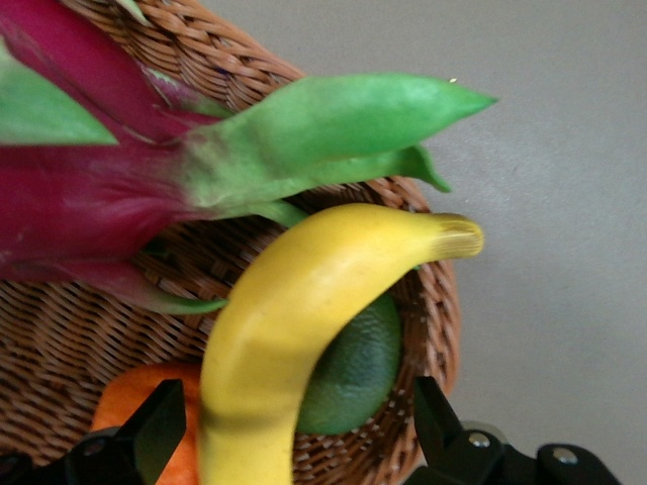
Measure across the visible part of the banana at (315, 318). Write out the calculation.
Physical span ≈ 11.9 cm
Endpoints: (199, 462), (403, 211)
Span in the image = √((403 − 199)² + (462 − 211)²) = 323 px
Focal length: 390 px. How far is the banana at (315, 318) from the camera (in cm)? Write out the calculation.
Distance = focal length × physical span / span in the image = 390 × 11.9 / 323 = 14.4 cm
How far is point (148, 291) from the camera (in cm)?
14.0
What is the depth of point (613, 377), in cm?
26.1
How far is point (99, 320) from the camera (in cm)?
21.7
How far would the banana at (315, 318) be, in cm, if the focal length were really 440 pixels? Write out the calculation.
Distance = focal length × physical span / span in the image = 440 × 11.9 / 323 = 16.2 cm
